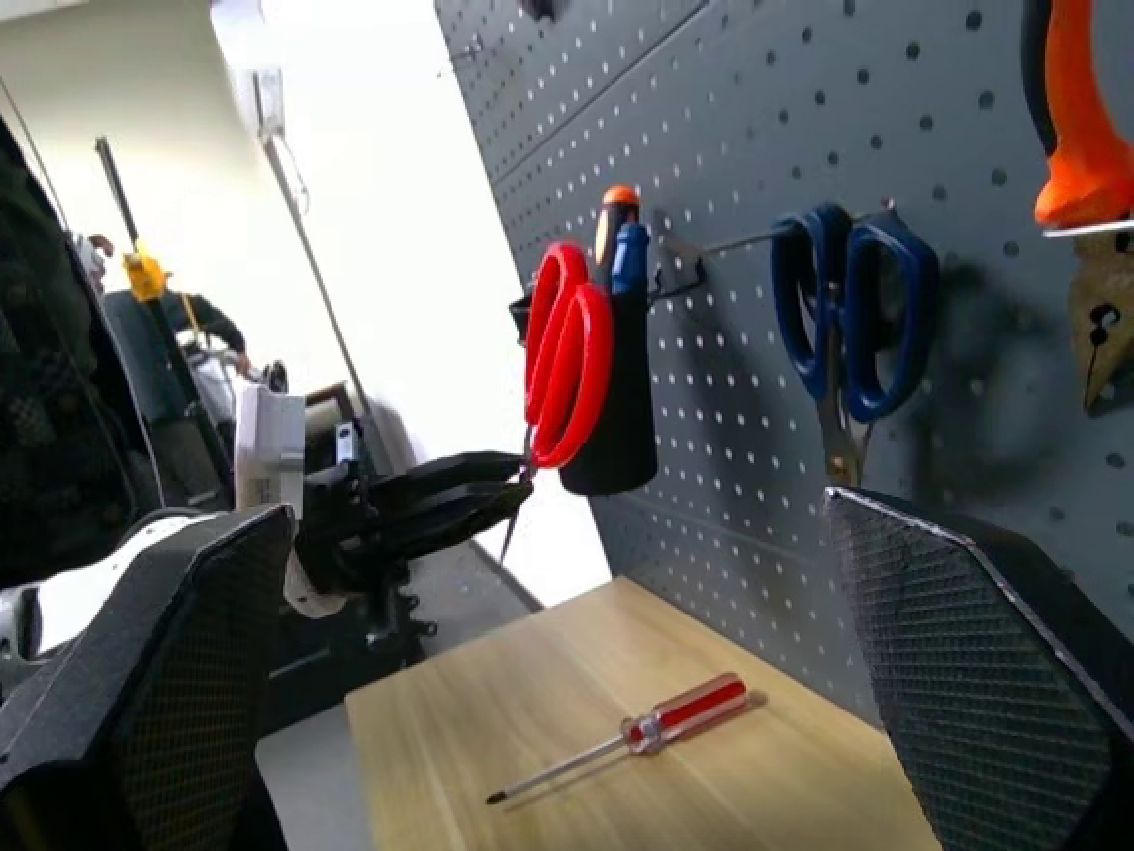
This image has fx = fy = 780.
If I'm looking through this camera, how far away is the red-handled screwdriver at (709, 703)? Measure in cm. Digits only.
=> 50.8
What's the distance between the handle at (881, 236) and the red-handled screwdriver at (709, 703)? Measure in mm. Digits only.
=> 335
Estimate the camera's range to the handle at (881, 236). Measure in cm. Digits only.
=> 26.7
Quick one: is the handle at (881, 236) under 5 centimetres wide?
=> Yes.
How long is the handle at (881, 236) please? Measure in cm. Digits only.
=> 7.2
